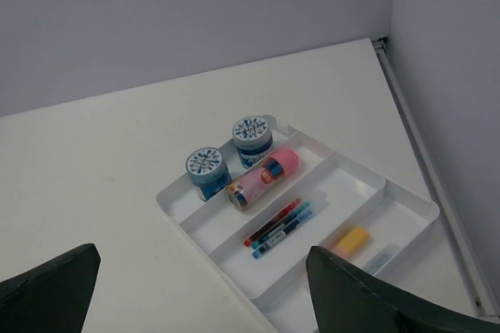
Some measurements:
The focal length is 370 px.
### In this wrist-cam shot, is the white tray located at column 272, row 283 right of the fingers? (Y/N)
Y

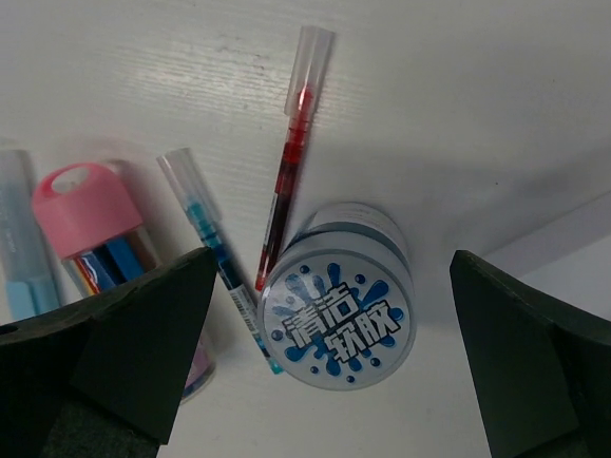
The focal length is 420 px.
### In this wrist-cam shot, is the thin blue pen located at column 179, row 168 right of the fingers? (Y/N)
N

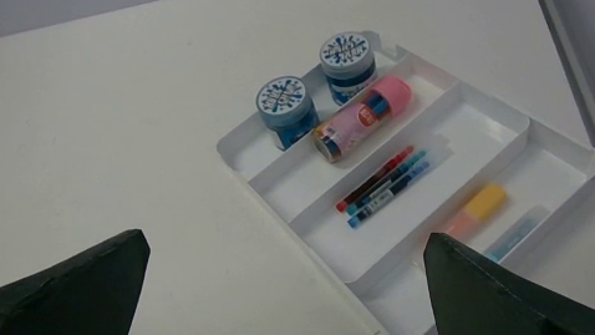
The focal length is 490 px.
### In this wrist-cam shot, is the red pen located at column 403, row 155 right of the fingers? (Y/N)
Y

